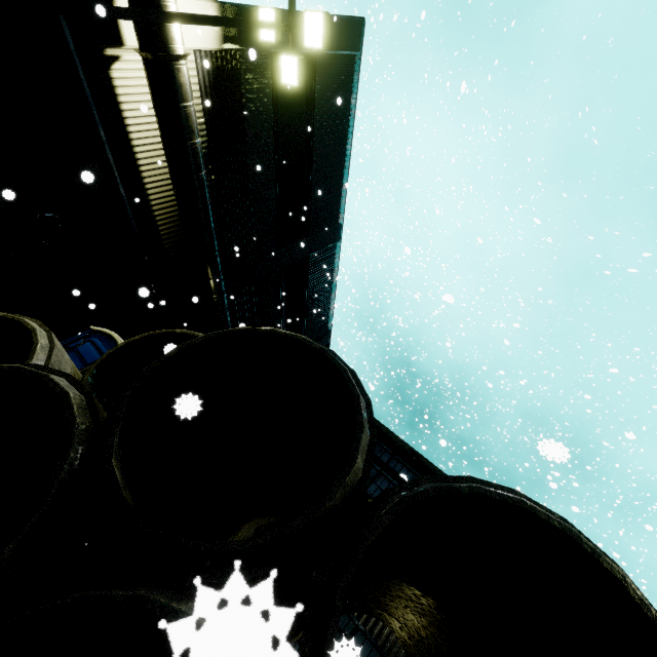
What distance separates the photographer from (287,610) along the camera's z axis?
1.34ft

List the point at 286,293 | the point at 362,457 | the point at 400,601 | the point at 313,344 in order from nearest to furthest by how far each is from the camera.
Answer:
the point at 362,457 → the point at 313,344 → the point at 400,601 → the point at 286,293

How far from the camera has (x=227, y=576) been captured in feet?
6.06

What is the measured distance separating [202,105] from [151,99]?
2016 mm

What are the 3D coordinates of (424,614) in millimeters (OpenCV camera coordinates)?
(1255, 3740, 4297)

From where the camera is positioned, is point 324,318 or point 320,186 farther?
point 324,318

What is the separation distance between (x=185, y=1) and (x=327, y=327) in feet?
56.1

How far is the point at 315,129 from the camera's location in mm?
13336

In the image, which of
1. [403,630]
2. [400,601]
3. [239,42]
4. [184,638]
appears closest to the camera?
[184,638]

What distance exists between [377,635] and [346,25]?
1799cm

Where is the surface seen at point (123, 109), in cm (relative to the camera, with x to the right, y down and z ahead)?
(-527, -565, 846)

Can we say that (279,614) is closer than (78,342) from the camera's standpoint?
Yes

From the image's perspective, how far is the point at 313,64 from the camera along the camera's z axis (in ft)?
38.7

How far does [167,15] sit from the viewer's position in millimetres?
6598

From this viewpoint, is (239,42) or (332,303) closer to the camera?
(239,42)

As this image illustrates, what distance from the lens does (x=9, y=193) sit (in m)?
4.96

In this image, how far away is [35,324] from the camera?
4316mm

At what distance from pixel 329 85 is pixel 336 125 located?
153 cm

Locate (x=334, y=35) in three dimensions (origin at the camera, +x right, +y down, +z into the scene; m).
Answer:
(0.20, -10.32, 11.57)

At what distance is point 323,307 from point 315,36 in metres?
14.1

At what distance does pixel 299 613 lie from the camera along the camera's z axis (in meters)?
3.52

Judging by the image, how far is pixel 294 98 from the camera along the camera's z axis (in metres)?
12.0

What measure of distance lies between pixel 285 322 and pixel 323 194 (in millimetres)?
7240
